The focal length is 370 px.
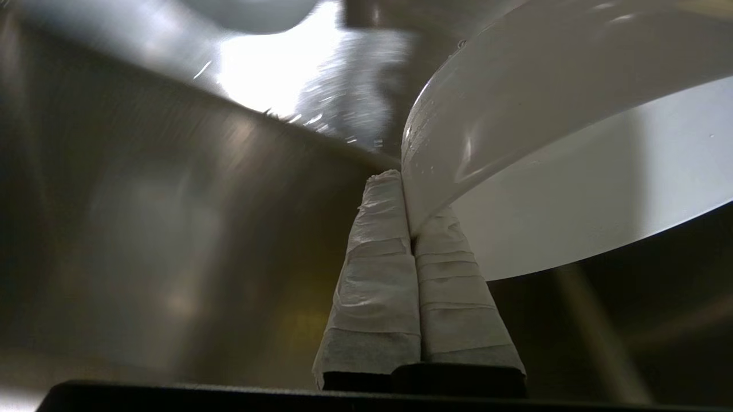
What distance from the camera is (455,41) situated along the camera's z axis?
0.862ft

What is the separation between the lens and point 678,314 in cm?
25.8

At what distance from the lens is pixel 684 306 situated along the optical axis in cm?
25.8

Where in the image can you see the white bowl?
[572,149]
